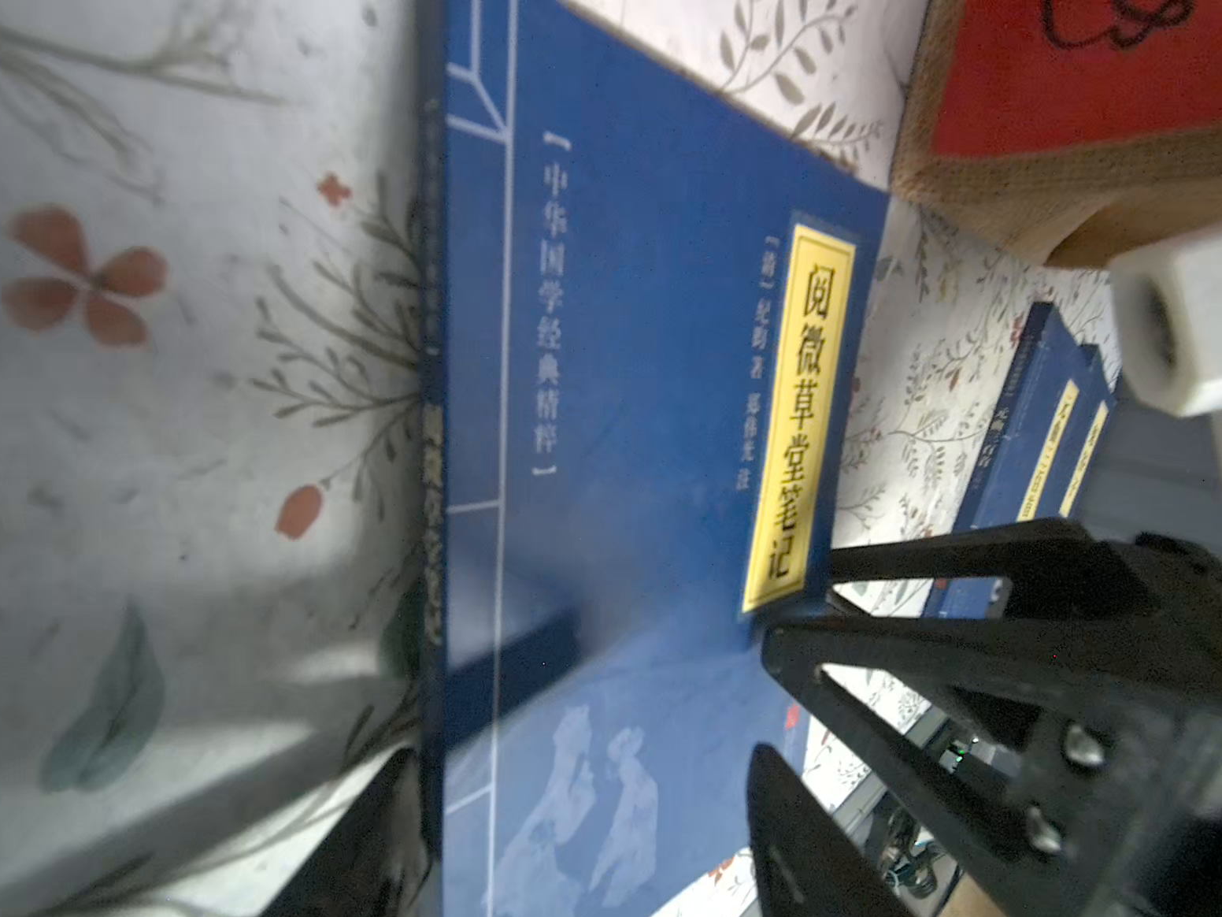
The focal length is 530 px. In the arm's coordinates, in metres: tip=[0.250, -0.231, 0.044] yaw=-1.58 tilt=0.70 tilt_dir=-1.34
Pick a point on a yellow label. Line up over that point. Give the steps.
Yellow label: at (820, 270)
Where the gripper would land: (543, 733)
Offset right in the picture ≈ 0.084 m
Offset up in the picture ≈ 0.081 m
Picture right, in the arm's axes = (cos(yaw), sin(yaw)) = (cos(-1.58), sin(-1.58)) = (-0.009, -1.000)
Picture up, in the arm's axes = (-sin(yaw), cos(yaw)) = (1.000, -0.009)
Move = offset right × picture right + offset up × picture up = 0.084 × (-0.009, -1.000) + 0.081 × (1.000, -0.009) = (0.080, -0.085) m
Goal = tip + move = (0.250, -0.231) + (0.080, -0.085) = (0.330, -0.316) m
Length of the move = √(0.080² + (-0.085)²) = 0.117 m
Lined up already (within 0.02 m)? 0.117 ≥ 0.02, so no
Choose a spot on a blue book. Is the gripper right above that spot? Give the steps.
Blue book: at (652, 250)
Where the gripper would land: (543, 733)
Offset right in the picture ≈ 0.027 m
Offset up in the picture ≈ 0.083 m
Picture right, in the arm's axes = (cos(yaw), sin(yaw)) = (cos(-1.58), sin(-1.58)) = (-0.009, -1.000)
Picture up, in the arm's axes = (-sin(yaw), cos(yaw)) = (1.000, -0.009)
Move = offset right × picture right + offset up × picture up = 0.027 × (-0.009, -1.000) + 0.083 × (1.000, -0.009) = (0.083, -0.028) m
Goal = tip + move = (0.250, -0.231) + (0.083, -0.028) = (0.333, -0.259) m
Length of the move = √(0.083² + (-0.028)²) = 0.088 m
Lined up (within 0.02 m)? 0.088 ≥ 0.02, so no
